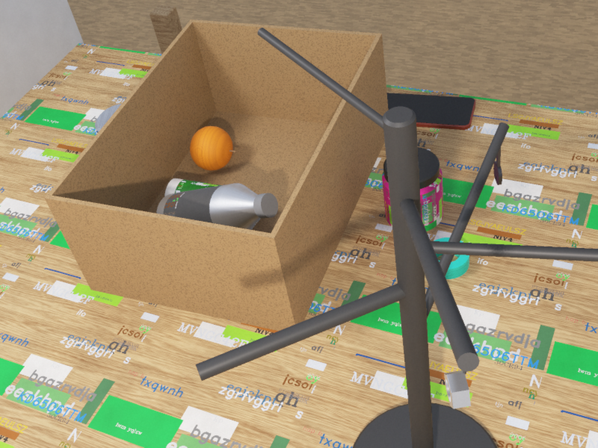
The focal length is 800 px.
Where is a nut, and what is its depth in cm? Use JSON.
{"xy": [457, 389], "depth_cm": 37.1}
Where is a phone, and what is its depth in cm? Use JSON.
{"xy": [436, 110], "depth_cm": 122.2}
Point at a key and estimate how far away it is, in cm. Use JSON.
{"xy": [498, 169], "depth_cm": 71.9}
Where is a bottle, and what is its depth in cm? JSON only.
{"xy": [220, 205], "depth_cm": 97.6}
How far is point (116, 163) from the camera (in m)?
1.068
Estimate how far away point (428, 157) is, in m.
1.017
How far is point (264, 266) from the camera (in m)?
0.890
